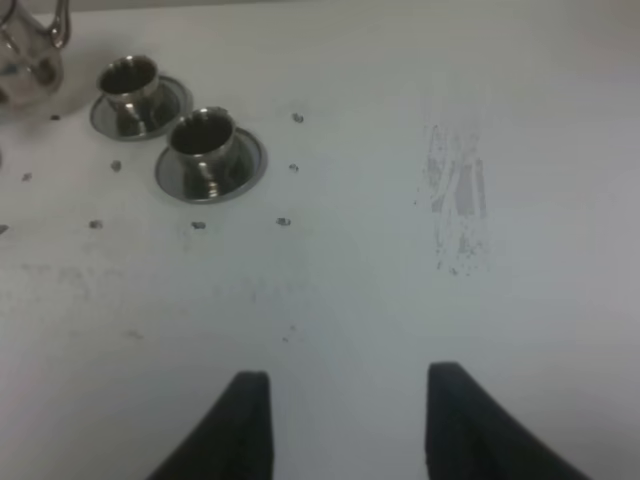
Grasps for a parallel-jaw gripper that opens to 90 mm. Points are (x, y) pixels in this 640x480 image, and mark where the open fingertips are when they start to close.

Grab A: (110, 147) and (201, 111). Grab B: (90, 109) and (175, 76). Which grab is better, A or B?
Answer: B

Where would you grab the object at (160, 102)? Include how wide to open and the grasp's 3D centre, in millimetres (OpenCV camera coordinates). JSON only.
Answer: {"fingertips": [[96, 113], [178, 86]], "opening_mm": 82, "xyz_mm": [-174, -140, 588]}

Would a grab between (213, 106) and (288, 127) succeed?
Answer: No

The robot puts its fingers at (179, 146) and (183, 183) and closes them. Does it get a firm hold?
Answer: No

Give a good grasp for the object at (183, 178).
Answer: [[154, 160], [249, 132]]

